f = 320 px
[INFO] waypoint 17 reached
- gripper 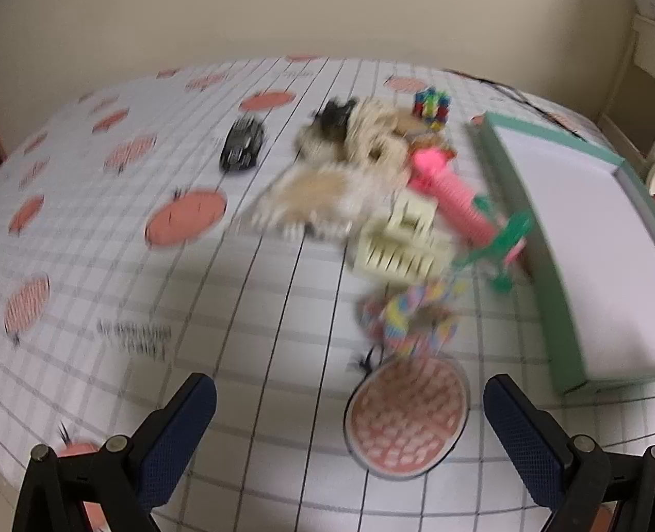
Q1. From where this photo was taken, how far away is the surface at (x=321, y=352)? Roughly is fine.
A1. 17 cm

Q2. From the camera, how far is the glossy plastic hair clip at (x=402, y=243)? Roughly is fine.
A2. 18 cm

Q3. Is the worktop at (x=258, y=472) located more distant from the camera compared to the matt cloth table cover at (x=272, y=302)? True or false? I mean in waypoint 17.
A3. false

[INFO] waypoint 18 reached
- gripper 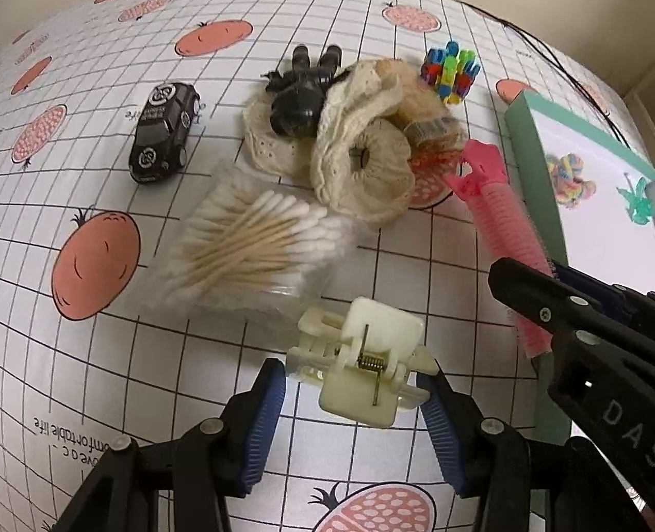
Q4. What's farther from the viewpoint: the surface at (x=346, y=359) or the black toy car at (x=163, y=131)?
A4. the black toy car at (x=163, y=131)

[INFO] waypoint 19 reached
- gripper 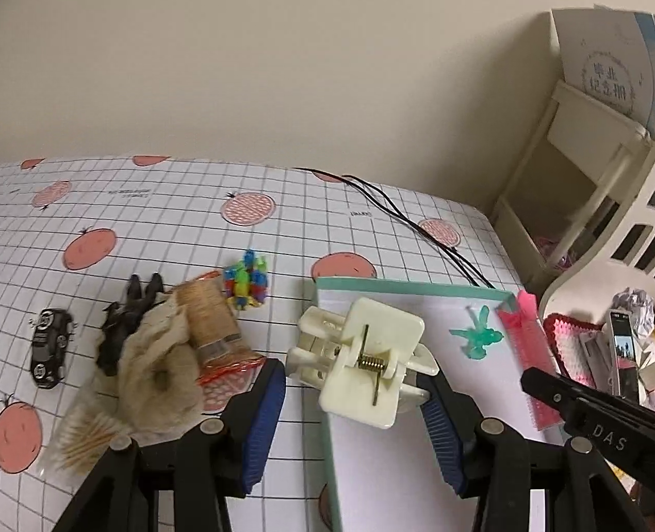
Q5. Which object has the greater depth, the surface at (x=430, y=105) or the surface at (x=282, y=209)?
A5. the surface at (x=430, y=105)

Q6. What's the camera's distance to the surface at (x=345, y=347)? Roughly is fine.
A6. 9 cm

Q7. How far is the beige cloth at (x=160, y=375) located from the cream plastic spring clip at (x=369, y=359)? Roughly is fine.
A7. 18 cm

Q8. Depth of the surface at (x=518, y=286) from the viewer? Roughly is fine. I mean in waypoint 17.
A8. 19 cm

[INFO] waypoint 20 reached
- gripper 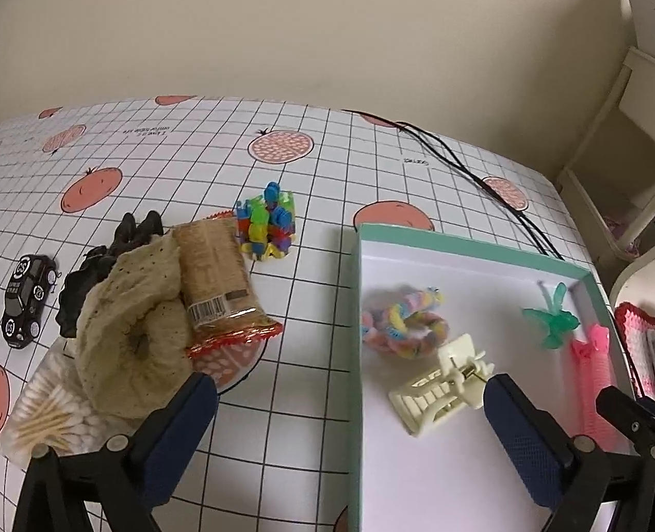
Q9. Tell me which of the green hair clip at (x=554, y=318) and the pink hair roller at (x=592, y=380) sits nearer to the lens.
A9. the pink hair roller

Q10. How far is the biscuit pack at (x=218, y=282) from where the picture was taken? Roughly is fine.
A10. 17 cm

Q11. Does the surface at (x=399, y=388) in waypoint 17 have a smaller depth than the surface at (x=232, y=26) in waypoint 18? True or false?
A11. true

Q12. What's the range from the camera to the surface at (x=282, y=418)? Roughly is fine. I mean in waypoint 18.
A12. 13 cm

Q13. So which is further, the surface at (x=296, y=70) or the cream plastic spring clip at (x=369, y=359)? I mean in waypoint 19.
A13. the surface at (x=296, y=70)

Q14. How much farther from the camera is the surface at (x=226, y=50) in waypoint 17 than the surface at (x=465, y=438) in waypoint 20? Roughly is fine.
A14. 40 cm

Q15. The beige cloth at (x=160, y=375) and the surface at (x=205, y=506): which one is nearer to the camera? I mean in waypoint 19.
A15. the surface at (x=205, y=506)

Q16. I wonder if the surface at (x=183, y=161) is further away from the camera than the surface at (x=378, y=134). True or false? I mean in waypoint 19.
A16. false

